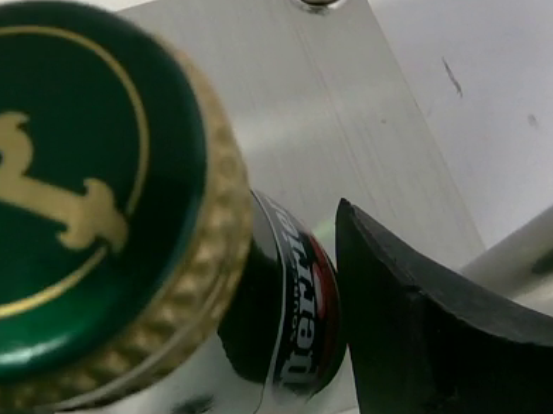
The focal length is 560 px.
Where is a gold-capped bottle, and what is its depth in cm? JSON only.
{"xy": [47, 236], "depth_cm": 5.5}
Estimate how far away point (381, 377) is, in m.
0.10
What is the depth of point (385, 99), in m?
0.23
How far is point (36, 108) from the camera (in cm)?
6.0
